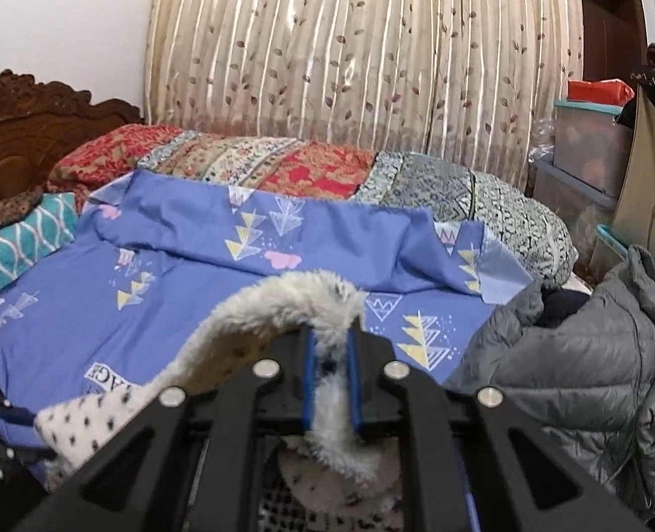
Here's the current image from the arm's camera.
**What's the distance from my viewpoint to the spot at pixel (367, 95) (cm)?**
118.7

**Please report the distance between the lens and the patchwork quilt located at (274, 164). Report lengths in cm.**
80.8

**Is the spot at pixel (268, 428) nearer to the point the photo was taken from than the spot at pixel (254, 244)? Yes or no?**
Yes.

**Quick one: depth of the curtain located at (348, 37) (cm)?**
105.1

**So which is further, the spot at pixel (465, 118) or the spot at pixel (247, 319)?**
spot at pixel (465, 118)

**Where along the depth axis is the spot at pixel (197, 105), counting from the camera (cm)?**
130.9

